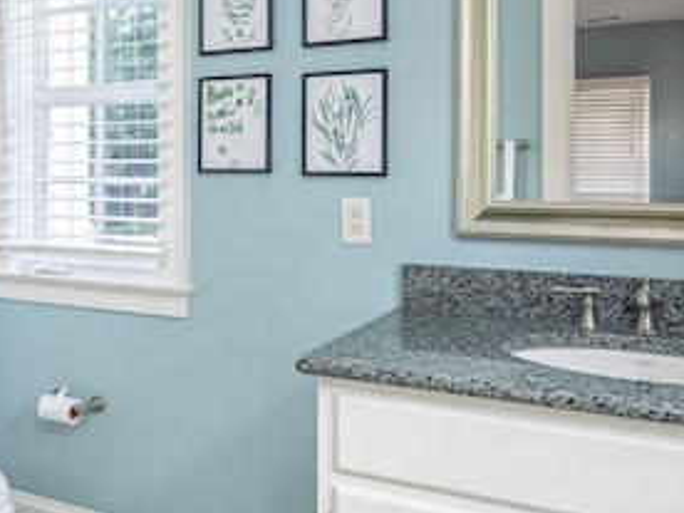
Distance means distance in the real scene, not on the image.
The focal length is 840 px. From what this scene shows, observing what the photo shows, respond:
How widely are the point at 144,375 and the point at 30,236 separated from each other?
588 millimetres

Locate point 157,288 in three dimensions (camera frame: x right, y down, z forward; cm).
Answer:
(-51, 9, 229)

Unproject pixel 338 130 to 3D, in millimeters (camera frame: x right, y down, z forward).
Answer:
(-15, -315, 2100)

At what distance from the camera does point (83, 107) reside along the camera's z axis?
2407mm

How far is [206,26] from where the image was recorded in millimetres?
2198

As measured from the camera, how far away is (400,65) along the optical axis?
2038 mm

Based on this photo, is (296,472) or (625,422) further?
(296,472)

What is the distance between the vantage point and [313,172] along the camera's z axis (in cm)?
214

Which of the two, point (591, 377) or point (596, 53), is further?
point (596, 53)

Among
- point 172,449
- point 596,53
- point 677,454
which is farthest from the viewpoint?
point 172,449

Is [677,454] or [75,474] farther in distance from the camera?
[75,474]

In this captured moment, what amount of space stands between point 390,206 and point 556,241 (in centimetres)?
37

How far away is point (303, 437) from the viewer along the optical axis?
7.23 ft

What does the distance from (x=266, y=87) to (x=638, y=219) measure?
0.91 meters

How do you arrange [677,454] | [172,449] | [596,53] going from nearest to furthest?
1. [677,454]
2. [596,53]
3. [172,449]

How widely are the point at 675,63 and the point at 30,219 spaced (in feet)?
5.85

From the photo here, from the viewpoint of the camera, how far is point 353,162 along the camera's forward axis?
2095mm

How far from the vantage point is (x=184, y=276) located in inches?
89.7

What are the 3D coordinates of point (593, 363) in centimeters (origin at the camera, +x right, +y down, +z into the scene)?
(47, 20, 177)

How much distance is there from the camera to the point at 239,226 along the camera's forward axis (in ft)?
7.29

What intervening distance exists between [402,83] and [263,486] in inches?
43.1

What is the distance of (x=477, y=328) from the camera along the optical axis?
1882 mm

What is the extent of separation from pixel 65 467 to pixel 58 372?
0.94 feet
